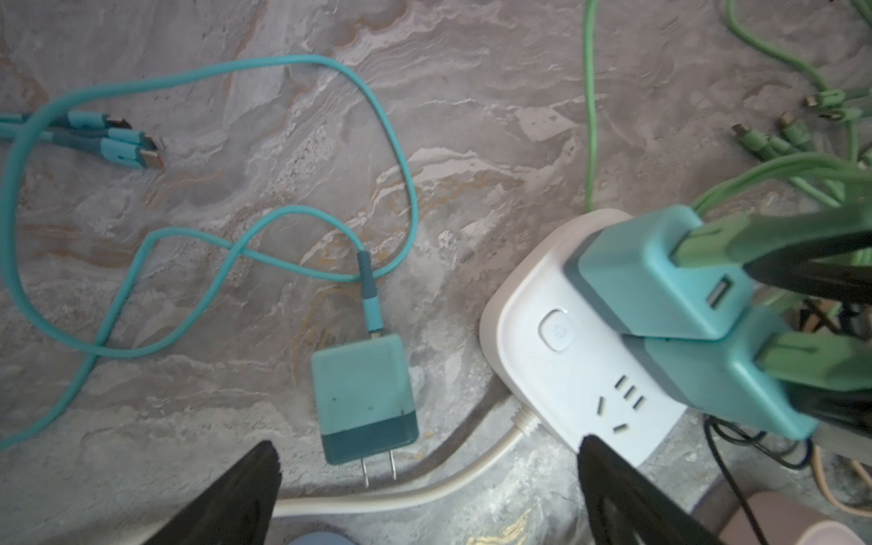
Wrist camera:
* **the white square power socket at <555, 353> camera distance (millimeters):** 139
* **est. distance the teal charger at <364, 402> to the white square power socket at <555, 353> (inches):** 3.4
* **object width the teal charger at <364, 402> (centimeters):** 4.0
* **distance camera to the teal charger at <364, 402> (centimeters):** 13.1
